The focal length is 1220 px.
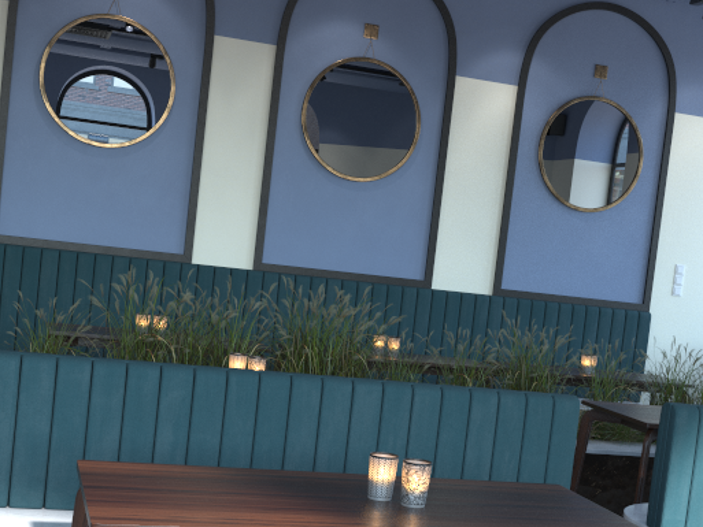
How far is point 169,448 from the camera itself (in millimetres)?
4054

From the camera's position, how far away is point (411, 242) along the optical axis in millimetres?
8707

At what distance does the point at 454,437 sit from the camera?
4.31m

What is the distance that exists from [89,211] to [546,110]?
3.33 meters

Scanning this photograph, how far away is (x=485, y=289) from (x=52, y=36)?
11.2 ft

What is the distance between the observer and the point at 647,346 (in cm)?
916

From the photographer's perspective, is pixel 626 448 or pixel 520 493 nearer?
pixel 520 493

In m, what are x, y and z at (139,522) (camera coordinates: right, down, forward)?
(-0.47, 0.58, 2.71)

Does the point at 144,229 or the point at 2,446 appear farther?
the point at 144,229

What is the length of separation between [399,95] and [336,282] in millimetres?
1393

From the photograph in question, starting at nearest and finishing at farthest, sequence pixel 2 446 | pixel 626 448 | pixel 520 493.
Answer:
pixel 520 493
pixel 2 446
pixel 626 448

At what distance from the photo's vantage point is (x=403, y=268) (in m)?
8.70

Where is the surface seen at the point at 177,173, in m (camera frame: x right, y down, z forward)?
(-1.16, -0.60, 8.27)

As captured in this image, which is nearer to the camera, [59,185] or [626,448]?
[626,448]

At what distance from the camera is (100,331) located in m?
6.94

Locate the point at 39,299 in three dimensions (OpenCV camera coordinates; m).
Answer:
(-2.01, 0.24, 8.00)

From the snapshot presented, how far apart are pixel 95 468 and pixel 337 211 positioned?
5.44 m

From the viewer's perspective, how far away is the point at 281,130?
8.43 m

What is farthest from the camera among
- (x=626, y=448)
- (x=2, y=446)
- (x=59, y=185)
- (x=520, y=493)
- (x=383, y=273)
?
(x=383, y=273)

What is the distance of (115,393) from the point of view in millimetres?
4003

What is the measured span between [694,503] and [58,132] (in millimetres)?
5052

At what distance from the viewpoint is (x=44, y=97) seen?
8003mm

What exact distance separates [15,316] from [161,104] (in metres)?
1.68
